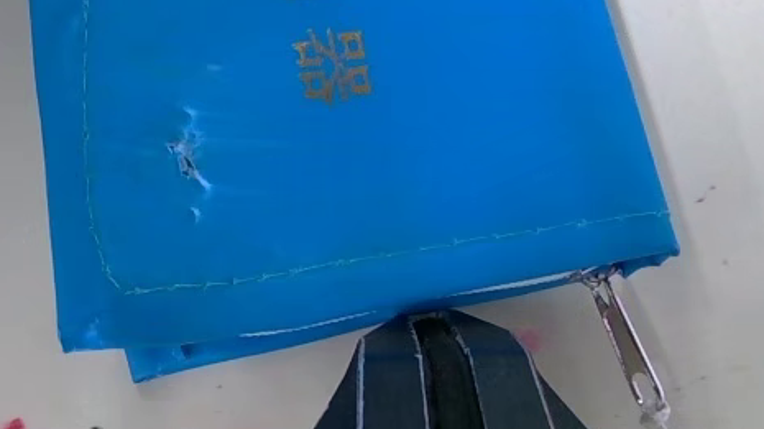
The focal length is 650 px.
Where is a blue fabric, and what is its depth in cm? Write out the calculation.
Location: (362, 119)
Edges: (45, 144), (629, 89)
Span in the image = √((629 − 45)² + (144 − 89)²) = 587 px
Physical span ≈ 8.3 cm
Distance = focal length × physical span ÷ span in the image = 650 × 8.3 ÷ 587 = 9.2 cm
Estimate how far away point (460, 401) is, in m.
0.076
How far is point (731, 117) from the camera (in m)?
0.107
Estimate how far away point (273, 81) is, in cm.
9.3
